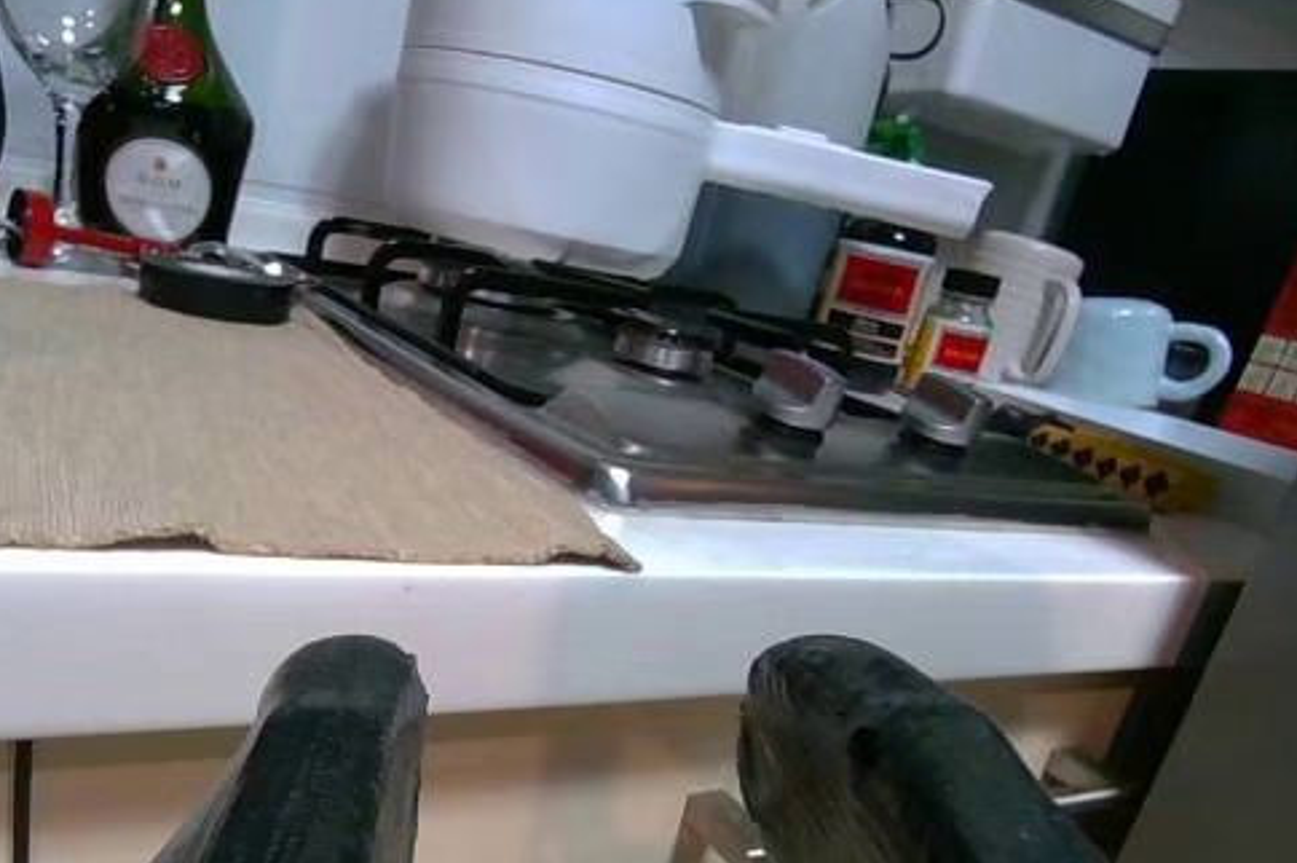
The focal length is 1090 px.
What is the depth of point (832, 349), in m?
0.59
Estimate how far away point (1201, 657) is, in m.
0.41
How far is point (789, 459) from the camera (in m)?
0.37
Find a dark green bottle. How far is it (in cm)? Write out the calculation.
Pixel: (167, 132)
Edges: (107, 87), (251, 119)
Span in the image = √((251 - 107)² + (119 - 87)²) = 148 px
Real span ≈ 8.3 cm
Depth = focal length · real span / span in the image = 1090 · 8.3 / 148 = 61.1 cm
